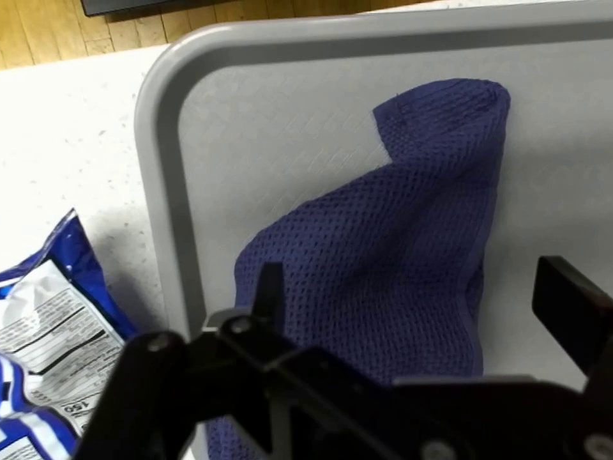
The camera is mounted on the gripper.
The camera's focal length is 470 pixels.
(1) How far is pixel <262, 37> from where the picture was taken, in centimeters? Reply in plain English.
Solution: The distance from the camera to pixel <262, 37> is 24.4 cm.
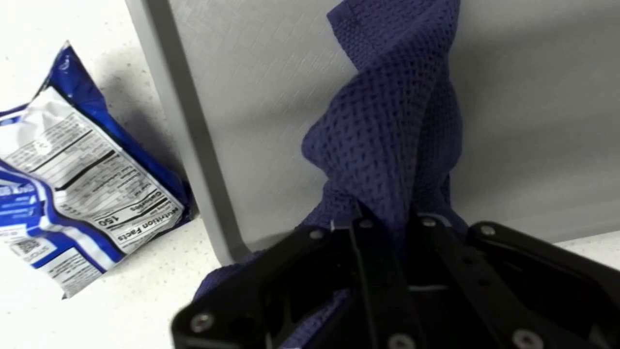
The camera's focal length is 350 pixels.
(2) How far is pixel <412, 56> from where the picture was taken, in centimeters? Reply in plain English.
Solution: The distance from the camera to pixel <412, 56> is 14.3 cm.
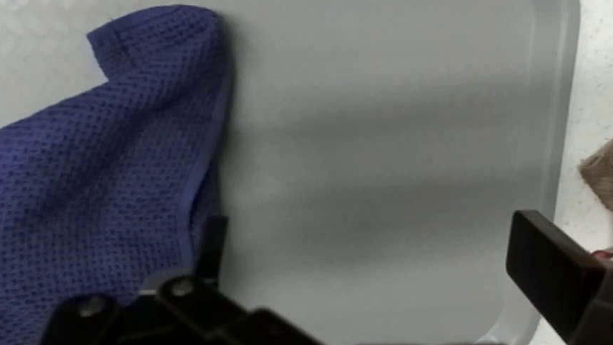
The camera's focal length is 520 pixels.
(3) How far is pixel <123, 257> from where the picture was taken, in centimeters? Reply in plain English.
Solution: The distance from the camera to pixel <123, 257> is 27.7 cm.
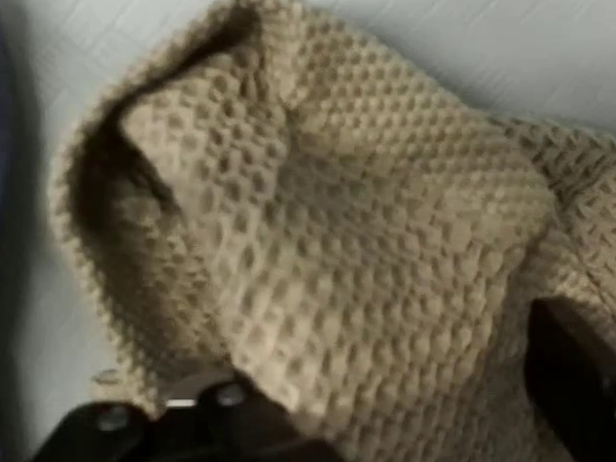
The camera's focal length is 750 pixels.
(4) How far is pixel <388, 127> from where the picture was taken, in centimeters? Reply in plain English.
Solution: The distance from the camera to pixel <388, 127> is 14.5 cm.
